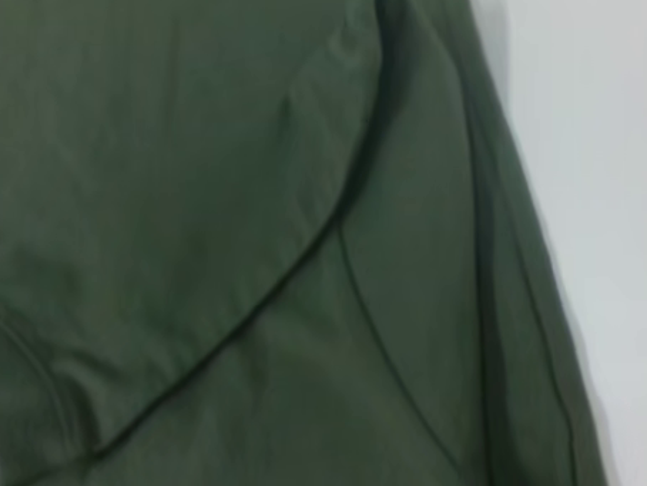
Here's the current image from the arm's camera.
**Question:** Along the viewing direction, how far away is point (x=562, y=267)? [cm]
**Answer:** 24.8 centimetres

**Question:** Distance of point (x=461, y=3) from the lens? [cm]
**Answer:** 29.3 centimetres

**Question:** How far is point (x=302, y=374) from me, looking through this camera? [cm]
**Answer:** 25.7 centimetres

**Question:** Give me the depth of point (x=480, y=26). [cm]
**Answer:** 29.4 centimetres

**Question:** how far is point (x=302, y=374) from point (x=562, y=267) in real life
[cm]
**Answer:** 8.1 centimetres

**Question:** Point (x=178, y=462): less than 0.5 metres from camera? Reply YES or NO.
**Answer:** YES

